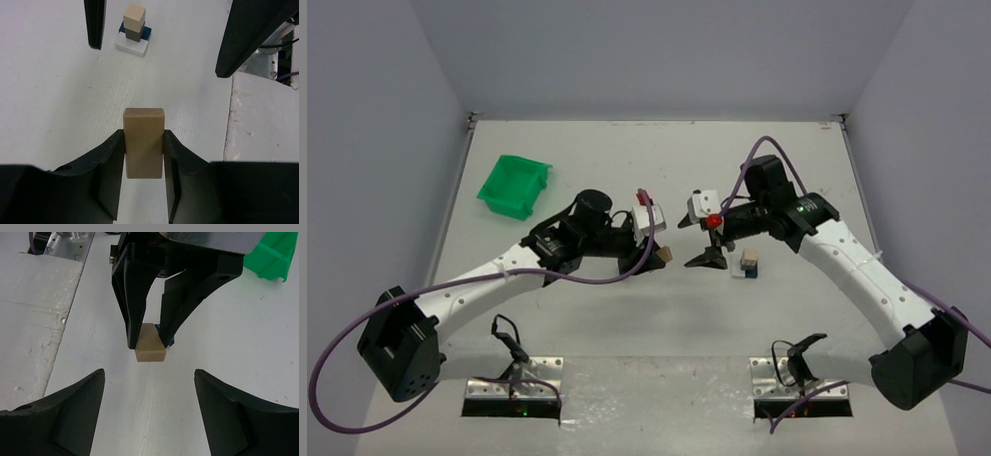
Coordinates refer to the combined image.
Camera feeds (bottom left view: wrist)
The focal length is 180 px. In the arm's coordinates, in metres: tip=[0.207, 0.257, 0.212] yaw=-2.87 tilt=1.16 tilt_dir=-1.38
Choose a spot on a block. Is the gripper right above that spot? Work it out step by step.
Block: at (150, 349)
Spot straight below the gripper: (130, 386)
Gap right in the image ≈ 0.005 m
Gap up in the image ≈ 0.026 m
Image right, in the arm's axes = (cos(yaw), sin(yaw)) = (cos(-2.87), sin(-2.87)) = (-0.963, -0.268)
Image up, in the arm's axes = (-sin(yaw), cos(yaw)) = (0.268, -0.963)
Move = gap right × image right + gap up × image up = 0.005 × (-0.963, -0.268) + 0.026 × (0.268, -0.963) = (0.002, -0.026) m
Target = tip + move = (0.207, 0.257) + (0.002, -0.026) = (0.209, 0.231) m
Distance to move = √(0.002² + (-0.026)²) = 0.026 m
Lined up (within 0.02 m)? 0.026 ≥ 0.02, so no
